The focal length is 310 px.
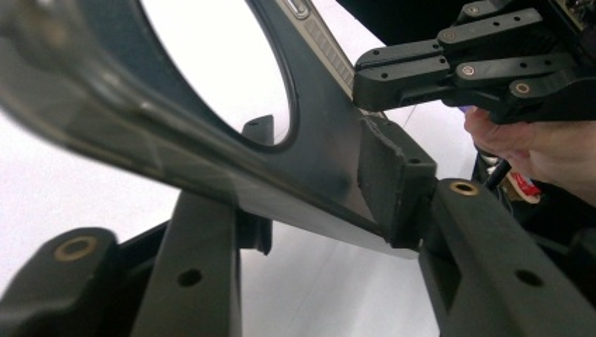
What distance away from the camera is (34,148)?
0.568ft

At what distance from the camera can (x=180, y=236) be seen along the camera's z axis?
6.4cm

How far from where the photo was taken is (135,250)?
2.73 inches

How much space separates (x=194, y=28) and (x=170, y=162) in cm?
27.0

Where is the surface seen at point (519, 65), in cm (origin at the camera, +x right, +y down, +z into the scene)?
(9.9, -4.6, 13.5)

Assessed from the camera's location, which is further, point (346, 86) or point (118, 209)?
point (118, 209)

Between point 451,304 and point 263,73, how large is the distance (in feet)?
0.866

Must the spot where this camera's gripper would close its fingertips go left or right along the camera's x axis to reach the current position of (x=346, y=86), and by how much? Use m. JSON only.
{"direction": "right", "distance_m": 0.019}

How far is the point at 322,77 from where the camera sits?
0.130 metres

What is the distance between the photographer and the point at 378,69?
14.1 cm

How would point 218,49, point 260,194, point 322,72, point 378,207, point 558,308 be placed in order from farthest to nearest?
point 218,49, point 322,72, point 378,207, point 260,194, point 558,308

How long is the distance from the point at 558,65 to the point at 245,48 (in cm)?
24.6

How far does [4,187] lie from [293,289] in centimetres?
17.1

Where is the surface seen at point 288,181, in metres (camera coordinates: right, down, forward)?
(-0.002, 0.003, 0.072)

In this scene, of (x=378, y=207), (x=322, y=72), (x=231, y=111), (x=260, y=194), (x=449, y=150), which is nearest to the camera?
(x=260, y=194)

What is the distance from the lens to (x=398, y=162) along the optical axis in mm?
82

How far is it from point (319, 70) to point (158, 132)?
0.314 feet

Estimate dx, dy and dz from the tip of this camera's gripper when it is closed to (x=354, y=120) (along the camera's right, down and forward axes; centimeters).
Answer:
(2.3, -1.9, 3.9)

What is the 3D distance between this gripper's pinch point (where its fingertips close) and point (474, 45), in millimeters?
108

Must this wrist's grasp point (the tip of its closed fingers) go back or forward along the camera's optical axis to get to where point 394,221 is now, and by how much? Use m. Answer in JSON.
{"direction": "back", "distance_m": 0.020}

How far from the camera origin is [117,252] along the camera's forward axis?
63 mm

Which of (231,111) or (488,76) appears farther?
(231,111)

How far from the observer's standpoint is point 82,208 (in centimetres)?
16.9

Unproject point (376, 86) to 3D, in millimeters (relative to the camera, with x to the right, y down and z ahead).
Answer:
(35, -37, 138)

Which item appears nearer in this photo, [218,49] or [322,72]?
[322,72]

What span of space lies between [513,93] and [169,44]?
0.819 feet

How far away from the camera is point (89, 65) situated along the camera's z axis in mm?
40
